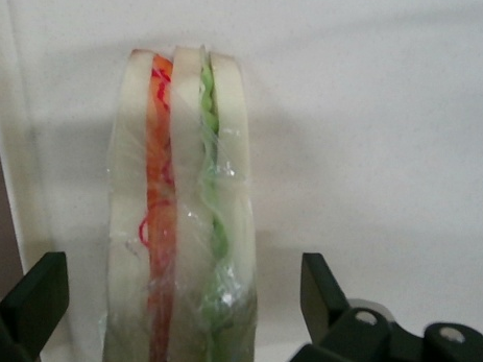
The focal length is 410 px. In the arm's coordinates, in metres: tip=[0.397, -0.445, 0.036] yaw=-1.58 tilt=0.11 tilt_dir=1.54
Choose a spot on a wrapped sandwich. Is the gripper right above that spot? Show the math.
Wrapped sandwich: at (180, 217)
Going straight down, the gripper lands at: (187, 259)
Offset right in the image ≈ 0.003 m
Offset up in the image ≈ 0.028 m
Image right, in the arm's axes = (cos(yaw), sin(yaw)) = (cos(-1.58), sin(-1.58)) = (-0.009, -1.000)
Image up, in the arm's axes = (-sin(yaw), cos(yaw)) = (1.000, -0.009)
Move = offset right * image right + offset up * image up = 0.003 * (-0.009, -1.000) + 0.028 * (1.000, -0.009) = (0.028, -0.003) m
New position = tip + move = (0.397, -0.445) + (0.028, -0.003) = (0.425, -0.448) m
Distance to move = sqrt(0.028^2 + (-0.003)^2) = 0.028 m
Lined up (within 0.02 m)? 0.028 >= 0.02, so no
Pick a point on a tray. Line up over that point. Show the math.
Tray: at (381, 30)
Going straight down, the gripper lands at: (187, 259)
Offset right in the image ≈ 0.080 m
Offset up in the image ≈ 0.091 m
Image right, in the arm's axes = (cos(yaw), sin(yaw)) = (cos(-1.58), sin(-1.58)) = (-0.009, -1.000)
Image up, in the arm's axes = (-sin(yaw), cos(yaw)) = (1.000, -0.009)
Move = offset right * image right + offset up * image up = 0.080 * (-0.009, -1.000) + 0.091 * (1.000, -0.009) = (0.090, -0.081) m
New position = tip + move = (0.397, -0.445) + (0.090, -0.081) = (0.487, -0.526) m
Distance to move = sqrt(0.090^2 + (-0.081)^2) = 0.121 m
Lined up before the move (within 0.02 m)? 0.121 >= 0.02, so no
